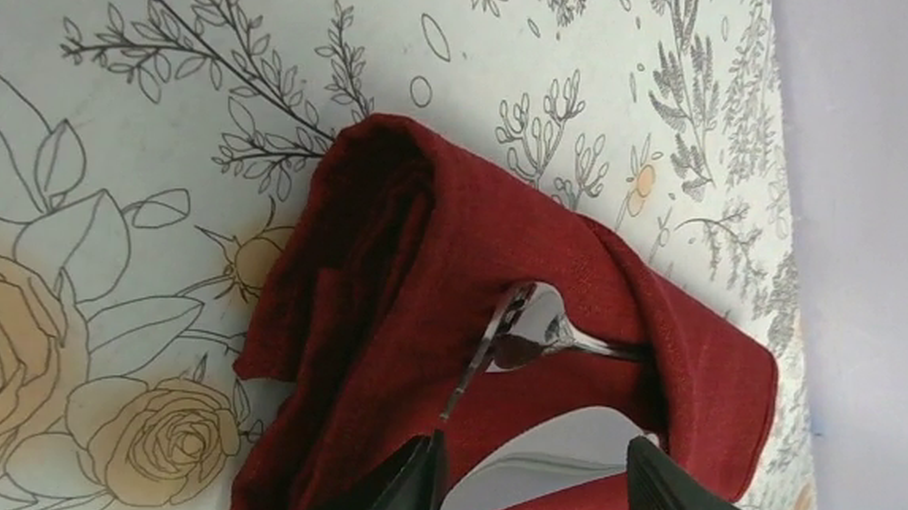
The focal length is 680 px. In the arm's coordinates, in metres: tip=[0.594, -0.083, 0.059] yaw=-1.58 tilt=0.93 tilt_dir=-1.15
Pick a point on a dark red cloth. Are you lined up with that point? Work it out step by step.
Dark red cloth: pixel (423, 232)
Spot straight below the gripper: (469, 410)
Gap right in the picture ≈ -0.010 m
Gap up in the picture ≈ 0.047 m
Picture right, in the arm's axes = (cos(yaw), sin(yaw)) = (cos(-1.58), sin(-1.58)) = (-0.009, -1.000)
Picture up, in the arm's axes = (-sin(yaw), cos(yaw)) = (1.000, -0.009)
Move = gap right * picture right + gap up * picture up = -0.010 * (-0.009, -1.000) + 0.047 * (1.000, -0.009) = (0.047, 0.010) m
Goal = tip + move = (0.594, -0.083) + (0.047, 0.010) = (0.641, -0.073) m
Length of the move = sqrt(0.047^2 + 0.010^2) = 0.048 m
Lined up (within 0.02 m)? 0.048 >= 0.02, so no
